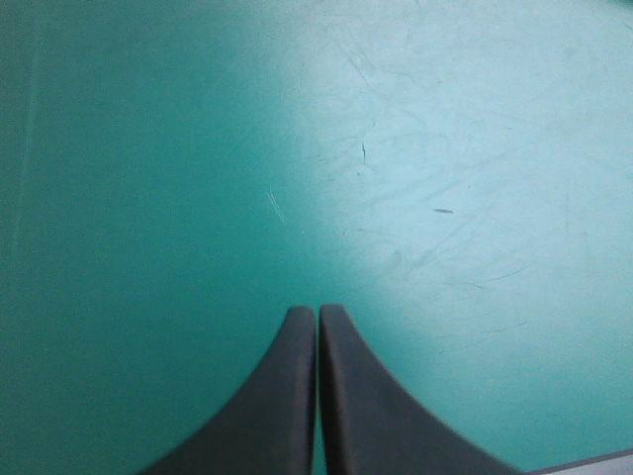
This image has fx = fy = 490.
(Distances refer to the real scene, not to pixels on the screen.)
The direct distance between the spot at pixel (363, 269) and the spot at pixel (589, 410) works out to 125 millimeters.
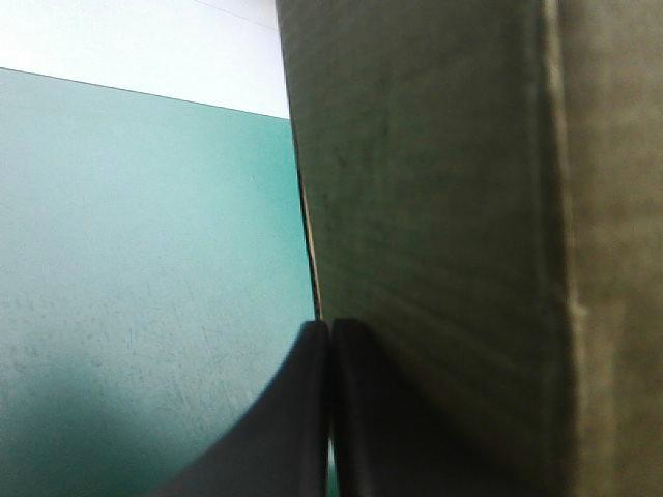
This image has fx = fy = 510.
The direct distance between the spot at pixel (117, 434) and the spot at pixel (76, 139) works out to 327 millimeters.
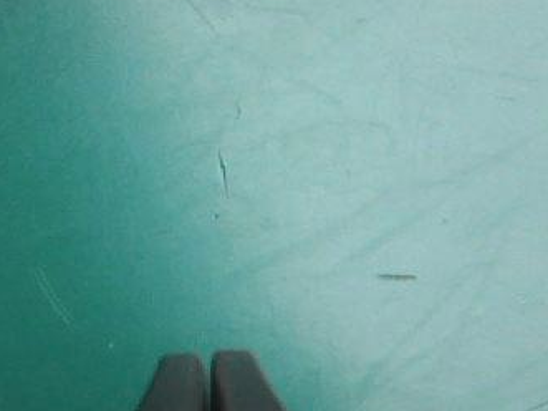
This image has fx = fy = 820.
The direct distance between the spot at pixel (507, 60) and the spot at pixel (426, 287) works out to 63 millimeters.
